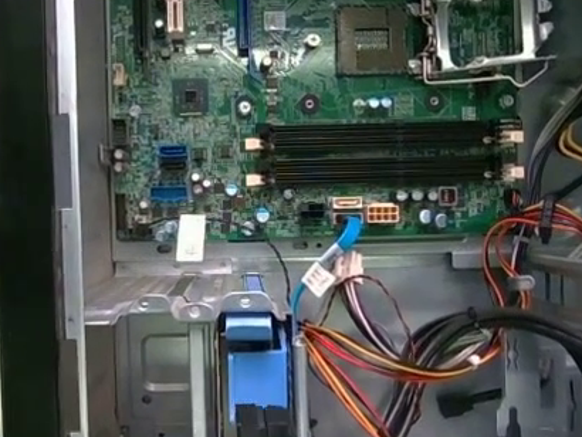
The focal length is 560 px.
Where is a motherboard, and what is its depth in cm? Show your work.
Pixel: (286, 107)
Edge pixels: (110, 53), (498, 53)
Apparent size = 498 - 110 = 388 px
Actual size ≈ 23.6 cm
Distance from the camera = focal length * actual size / apparent size = 560 * 23.6 / 388 = 34.1 cm
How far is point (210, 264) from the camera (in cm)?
35.0
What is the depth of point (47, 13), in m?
0.185
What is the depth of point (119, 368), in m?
0.357
